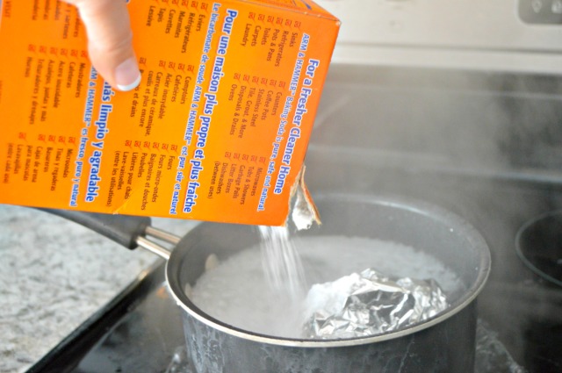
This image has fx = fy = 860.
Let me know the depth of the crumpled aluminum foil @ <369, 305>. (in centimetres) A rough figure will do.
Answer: 52 centimeters
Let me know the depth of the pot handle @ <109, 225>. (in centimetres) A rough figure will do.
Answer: 57 centimeters
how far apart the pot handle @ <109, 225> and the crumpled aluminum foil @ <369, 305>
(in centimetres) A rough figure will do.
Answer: 18 centimeters
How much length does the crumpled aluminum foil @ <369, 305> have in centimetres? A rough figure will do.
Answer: 8 centimeters
